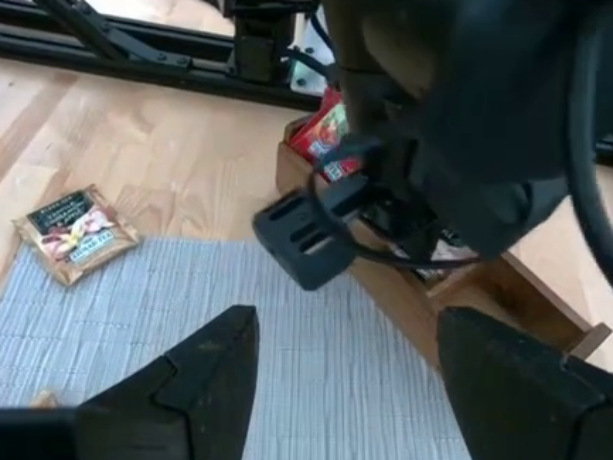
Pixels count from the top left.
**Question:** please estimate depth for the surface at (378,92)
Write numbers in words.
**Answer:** nineteen centimetres

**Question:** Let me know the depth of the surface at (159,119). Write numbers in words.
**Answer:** forty-two centimetres

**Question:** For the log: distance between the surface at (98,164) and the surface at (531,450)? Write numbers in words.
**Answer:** thirty-eight centimetres

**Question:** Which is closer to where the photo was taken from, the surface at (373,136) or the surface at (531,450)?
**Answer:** the surface at (531,450)

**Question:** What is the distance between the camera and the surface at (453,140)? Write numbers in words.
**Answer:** twelve centimetres

